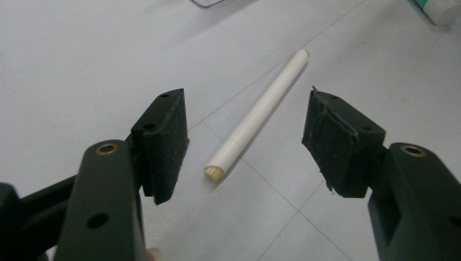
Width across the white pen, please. Approx. 0.013 meters.
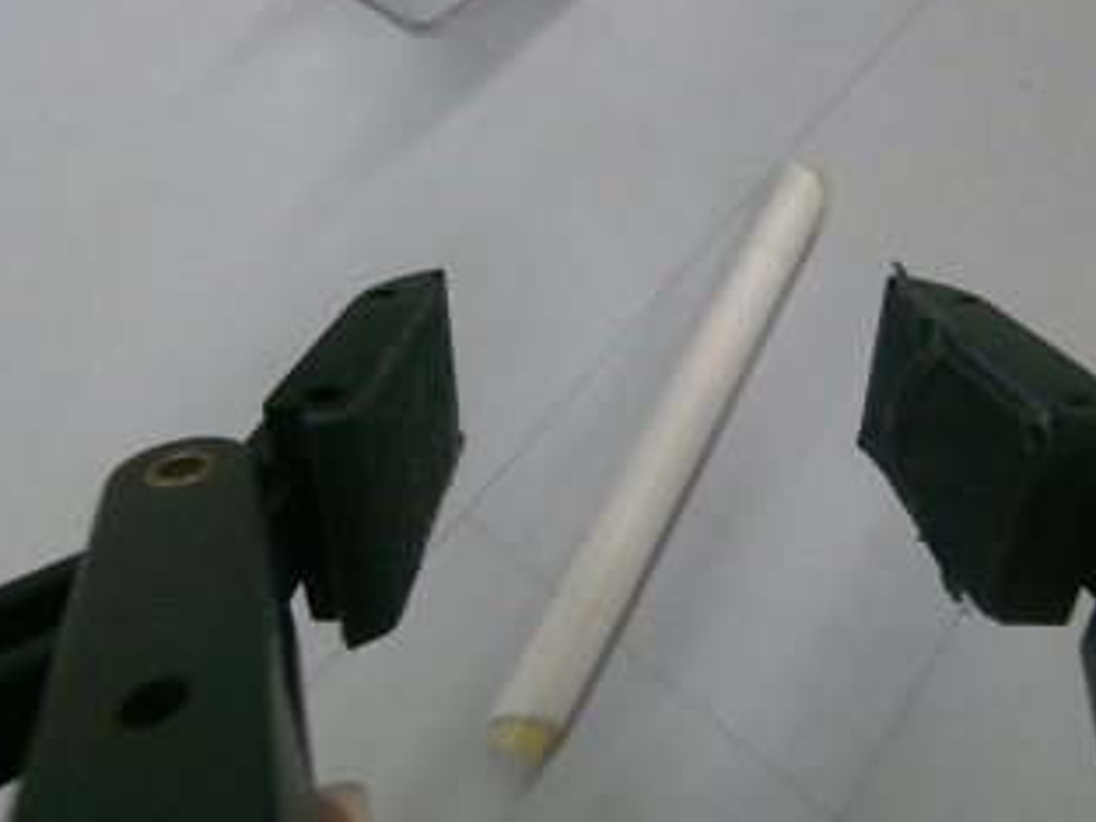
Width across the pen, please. Approx. 0.014 meters.
